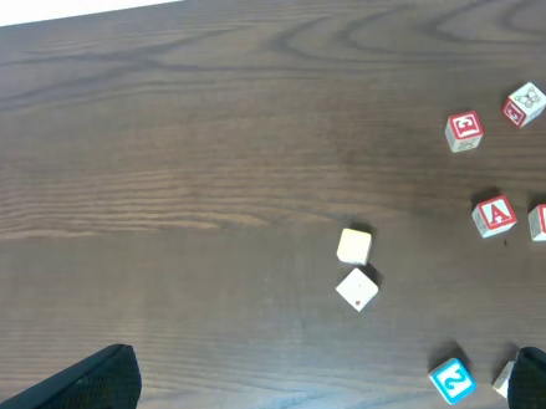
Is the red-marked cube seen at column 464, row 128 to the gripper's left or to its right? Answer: Right
